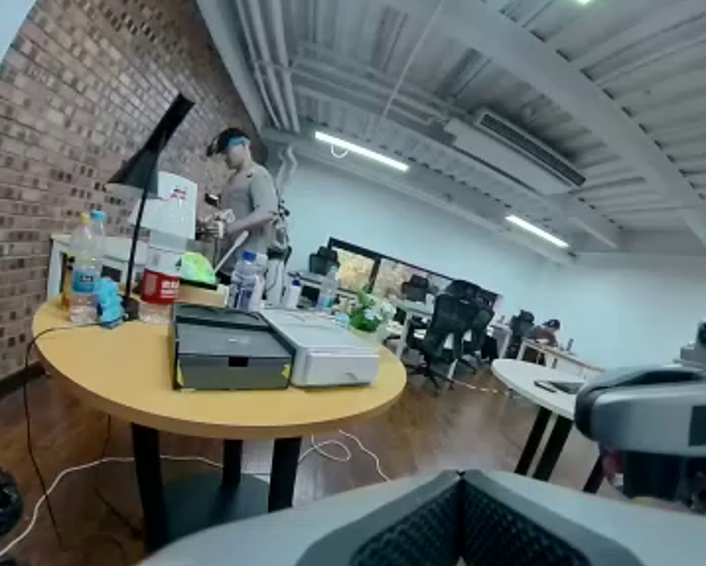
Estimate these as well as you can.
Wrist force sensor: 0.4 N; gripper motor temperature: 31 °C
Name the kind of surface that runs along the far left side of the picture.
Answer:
A brick wall.
Can you tell me which is farther away, the dark box at x=229, y=350 or the point at x=340, y=83?
Answer:
the point at x=340, y=83
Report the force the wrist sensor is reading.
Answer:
0.4 N
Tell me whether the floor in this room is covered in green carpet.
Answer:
No, the floor is brown and looks like wood.
The point at x=515, y=119 from the point at x=340, y=83, distance? (Unit: m)
Answer:
1.63 meters
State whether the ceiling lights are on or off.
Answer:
The long ceiling lights are on.
So is the point at x=612, y=342 further from the camera than 1.4 meters, would you say? Yes or no?
Answer:
yes
Measure how far the point at x=612, y=342 and the dark box at x=229, y=350 are from each other. (Unit: m)
Answer:
4.50 meters
